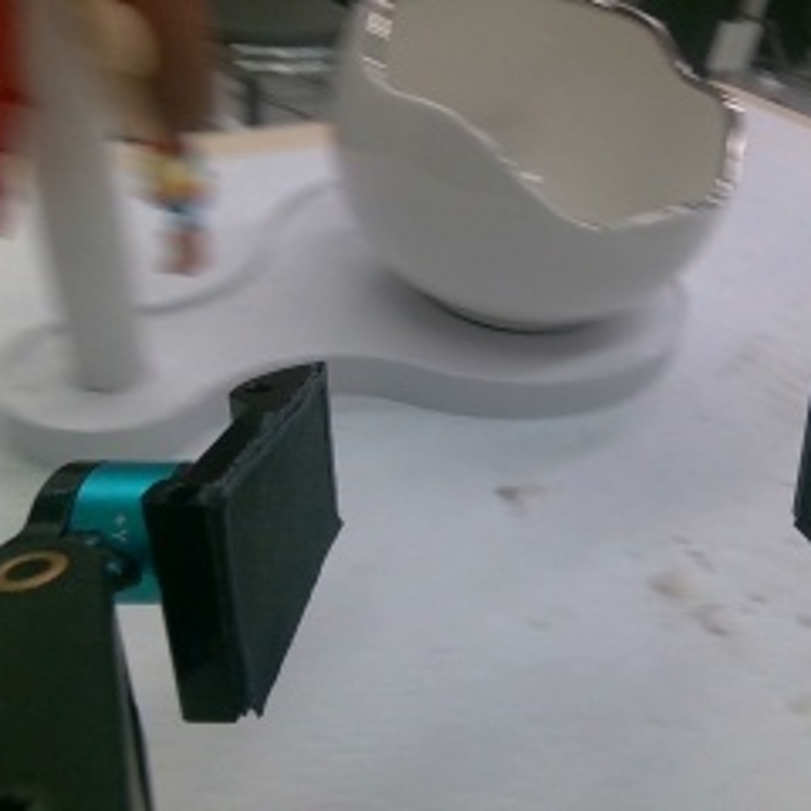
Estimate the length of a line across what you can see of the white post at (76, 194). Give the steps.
Physical size ≈ 1.6 cm
Edges: (39, 201), (112, 188)
Size in pixels = √((112 - 39)² + (201 - 188)²) = 74 px
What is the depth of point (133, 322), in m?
0.194
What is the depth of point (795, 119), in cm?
68.2
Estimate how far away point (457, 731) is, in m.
0.152
